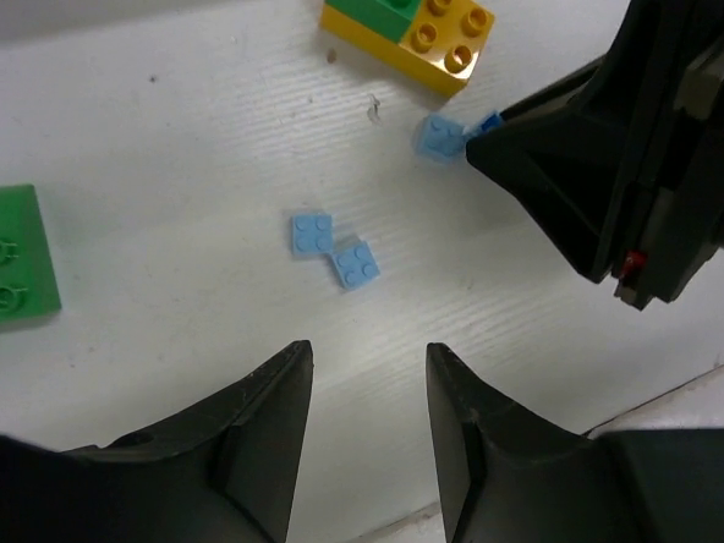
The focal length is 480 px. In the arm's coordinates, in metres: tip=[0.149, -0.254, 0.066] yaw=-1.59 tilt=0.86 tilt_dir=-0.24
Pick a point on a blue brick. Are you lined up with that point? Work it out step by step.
Blue brick: at (311, 229)
Going straight down, the gripper lands at: (345, 329)
Error right in the image ≈ -0.016 m
Error up in the image ≈ 0.043 m
Image right, in the arm's axes = (cos(yaw), sin(yaw)) = (cos(-1.59), sin(-1.59)) = (-0.019, -1.000)
Image up, in the arm's axes = (-sin(yaw), cos(yaw)) = (1.000, -0.019)
Move = error right · image right + error up · image up = -0.016 · (-0.019, -1.000) + 0.043 · (1.000, -0.019) = (0.043, 0.015) m
Goal = tip + move = (0.149, -0.254) + (0.043, 0.015) = (0.192, -0.239) m
Length of the move = √(0.043² + 0.015²) = 0.046 m
Lined up (within 0.02 m)? 0.046 ≥ 0.02, so no
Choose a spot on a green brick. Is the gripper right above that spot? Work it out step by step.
Green brick: at (28, 284)
Going straight down, the gripper lands at: (345, 329)
Error right in the image ≈ -0.113 m
Error up in the image ≈ 0.022 m
Image right, in the arm's axes = (cos(yaw), sin(yaw)) = (cos(-1.59), sin(-1.59)) = (-0.019, -1.000)
Image up, in the arm's axes = (-sin(yaw), cos(yaw)) = (1.000, -0.019)
Move = error right · image right + error up · image up = -0.113 · (-0.019, -1.000) + 0.022 · (1.000, -0.019) = (0.024, 0.113) m
Goal = tip + move = (0.149, -0.254) + (0.024, 0.113) = (0.173, -0.141) m
Length of the move = √(0.024² + 0.113²) = 0.116 m
Lined up (within 0.02 m)? 0.116 ≥ 0.02, so no
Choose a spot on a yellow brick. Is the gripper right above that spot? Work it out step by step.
Yellow brick: at (424, 66)
Going straight down, the gripper lands at: (345, 329)
Error right in the image ≈ 0.030 m
Error up in the image ≈ 0.108 m
Image right, in the arm's axes = (cos(yaw), sin(yaw)) = (cos(-1.59), sin(-1.59)) = (-0.019, -1.000)
Image up, in the arm's axes = (-sin(yaw), cos(yaw)) = (1.000, -0.019)
Move = error right · image right + error up · image up = 0.030 · (-0.019, -1.000) + 0.108 · (1.000, -0.019) = (0.107, -0.032) m
Goal = tip + move = (0.149, -0.254) + (0.107, -0.032) = (0.256, -0.286) m
Length of the move = √(0.107² + (-0.032)²) = 0.112 m
Lined up (within 0.02 m)? 0.112 ≥ 0.02, so no
